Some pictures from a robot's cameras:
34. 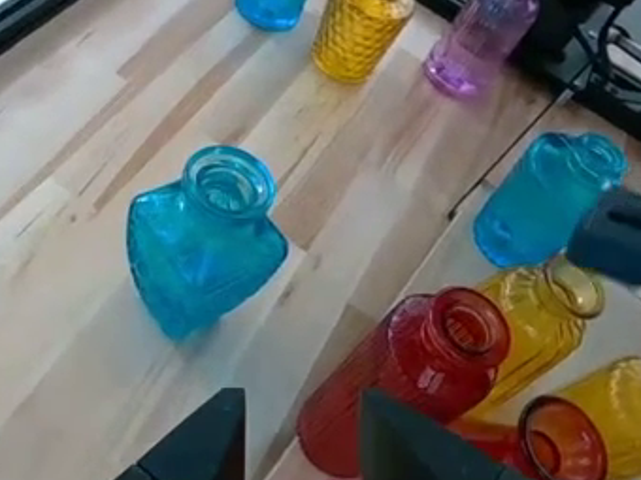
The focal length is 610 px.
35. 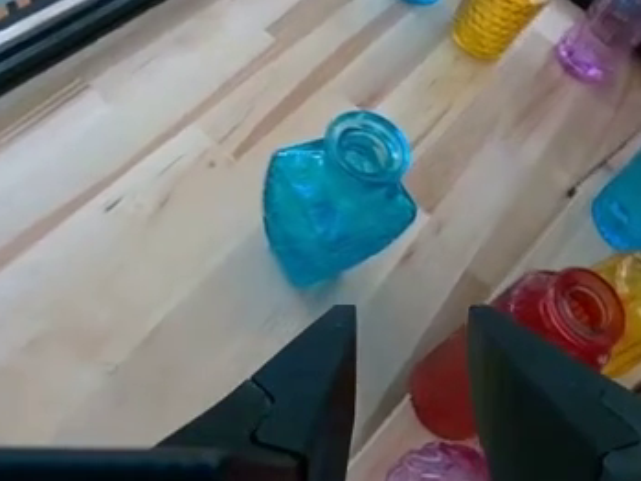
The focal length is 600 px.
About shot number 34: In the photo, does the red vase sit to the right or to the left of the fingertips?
right
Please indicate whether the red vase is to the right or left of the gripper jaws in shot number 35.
right
